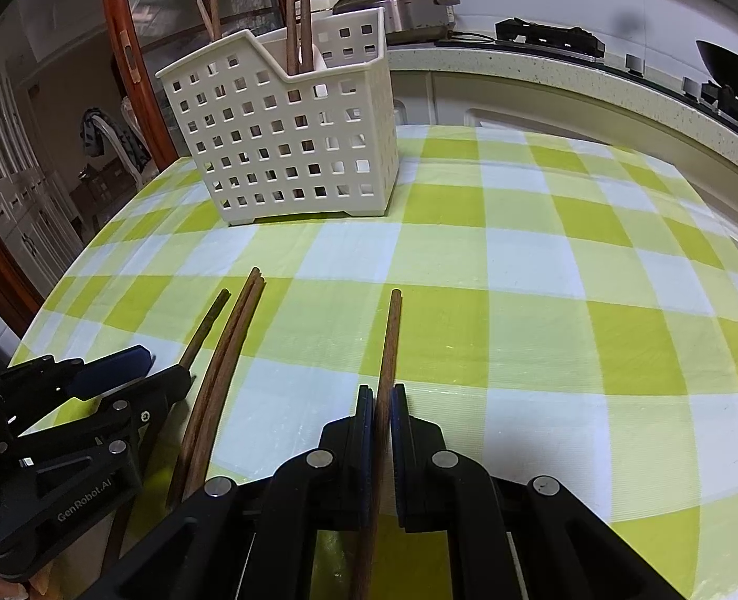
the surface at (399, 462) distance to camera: 80 millimeters
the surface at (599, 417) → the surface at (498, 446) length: 49 millimeters
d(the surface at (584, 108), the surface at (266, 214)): 426 millimeters
